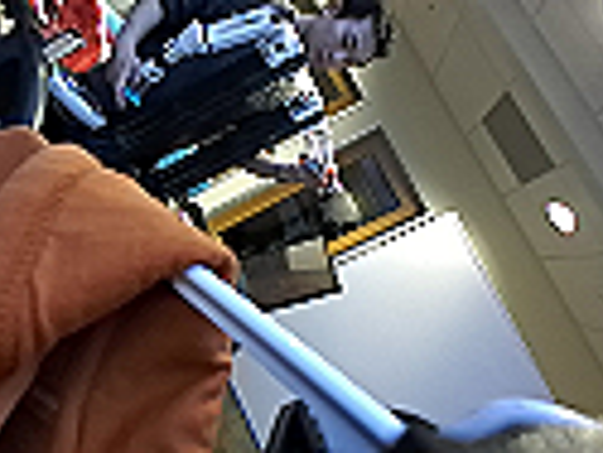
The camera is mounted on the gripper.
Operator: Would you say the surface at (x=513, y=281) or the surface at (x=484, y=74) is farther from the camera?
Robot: The surface at (x=513, y=281)
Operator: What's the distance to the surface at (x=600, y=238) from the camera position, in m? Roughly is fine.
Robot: 3.1 metres
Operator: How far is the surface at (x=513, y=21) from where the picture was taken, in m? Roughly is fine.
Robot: 2.7 metres
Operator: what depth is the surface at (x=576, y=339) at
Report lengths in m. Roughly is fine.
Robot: 3.9 metres
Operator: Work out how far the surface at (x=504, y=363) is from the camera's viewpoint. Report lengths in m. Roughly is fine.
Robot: 2.2 metres
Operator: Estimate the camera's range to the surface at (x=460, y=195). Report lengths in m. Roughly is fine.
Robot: 4.0 metres
